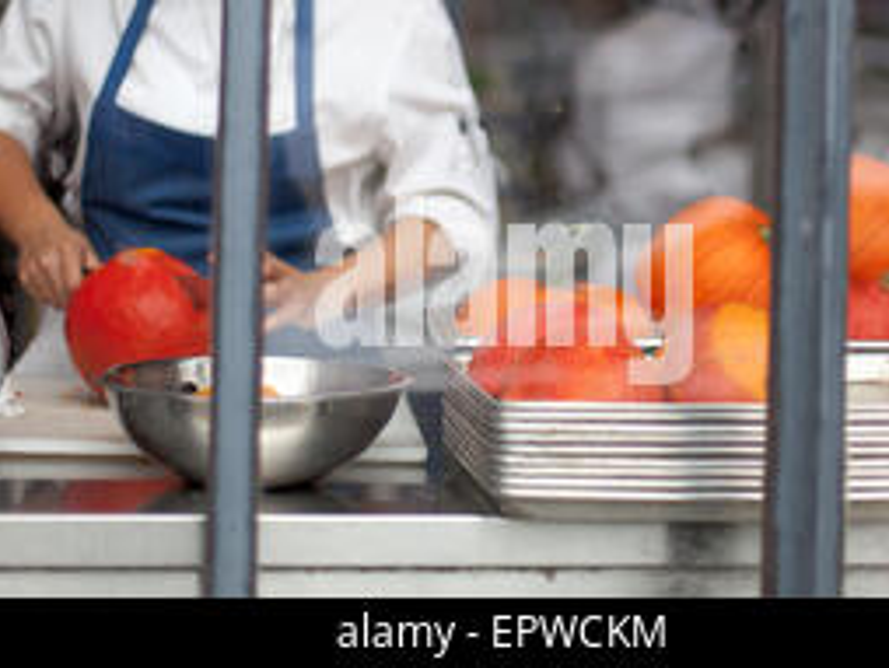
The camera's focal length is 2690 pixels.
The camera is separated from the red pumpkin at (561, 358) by 2.98 metres.
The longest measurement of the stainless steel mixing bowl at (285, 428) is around 0.31 metres.
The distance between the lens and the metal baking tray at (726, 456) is 2.86 metres.
